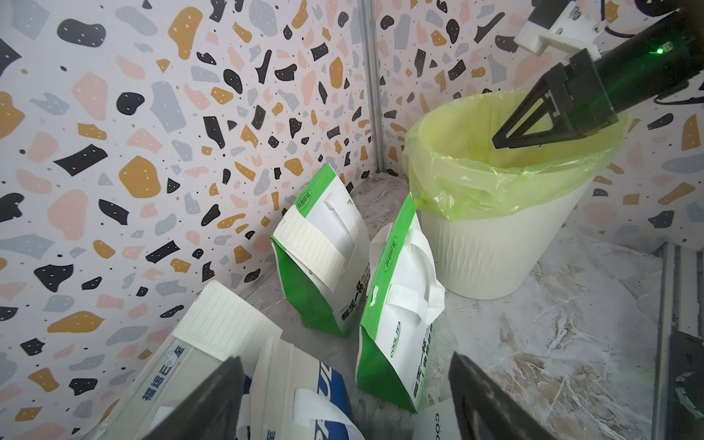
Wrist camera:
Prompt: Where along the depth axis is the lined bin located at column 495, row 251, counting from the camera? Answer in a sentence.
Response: The distance from the camera to the lined bin located at column 495, row 251 is 0.382 meters.

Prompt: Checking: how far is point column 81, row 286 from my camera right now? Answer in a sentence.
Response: The camera depth at point column 81, row 286 is 0.402 meters.

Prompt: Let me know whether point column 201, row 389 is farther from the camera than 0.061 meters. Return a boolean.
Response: true

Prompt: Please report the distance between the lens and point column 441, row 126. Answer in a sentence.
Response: In this image, the depth of point column 441, row 126 is roughly 0.475 meters.

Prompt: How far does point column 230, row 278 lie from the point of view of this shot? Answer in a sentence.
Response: The estimated depth of point column 230, row 278 from the camera is 0.613 meters.

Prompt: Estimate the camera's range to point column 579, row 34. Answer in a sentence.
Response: The camera is separated from point column 579, row 34 by 0.258 meters.

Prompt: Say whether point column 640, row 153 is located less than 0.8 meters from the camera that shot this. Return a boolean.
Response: true

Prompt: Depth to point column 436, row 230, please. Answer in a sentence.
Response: From where the picture was taken, point column 436, row 230 is about 0.408 meters away.

